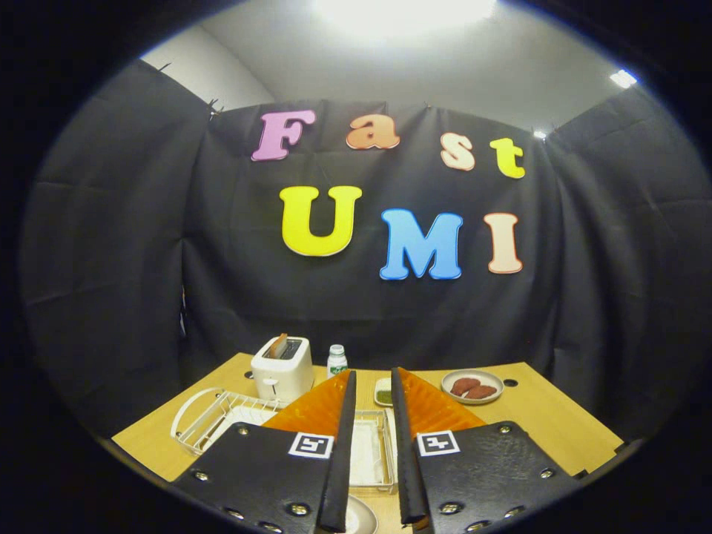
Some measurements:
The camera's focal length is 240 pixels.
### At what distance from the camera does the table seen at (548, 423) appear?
About 31.3 centimetres.

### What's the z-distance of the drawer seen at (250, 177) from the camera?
Not found.

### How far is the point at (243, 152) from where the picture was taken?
About 90.5 centimetres.

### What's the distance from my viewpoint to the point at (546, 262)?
About 86.9 centimetres.

